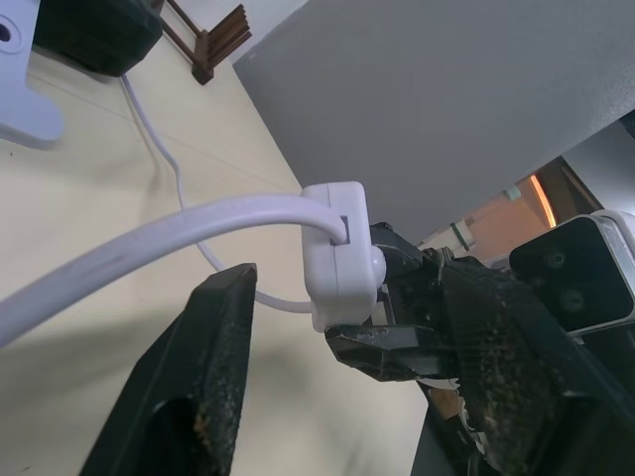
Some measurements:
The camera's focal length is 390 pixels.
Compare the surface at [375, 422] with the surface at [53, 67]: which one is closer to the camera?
surface at [53, 67]

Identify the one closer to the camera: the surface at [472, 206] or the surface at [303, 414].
surface at [303, 414]

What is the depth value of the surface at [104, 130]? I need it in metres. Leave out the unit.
0.275

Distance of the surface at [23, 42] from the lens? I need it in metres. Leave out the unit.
0.206

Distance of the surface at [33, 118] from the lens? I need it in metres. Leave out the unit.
0.210

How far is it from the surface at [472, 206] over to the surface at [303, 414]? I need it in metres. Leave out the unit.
0.528

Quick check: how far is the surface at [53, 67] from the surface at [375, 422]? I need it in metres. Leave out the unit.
0.411

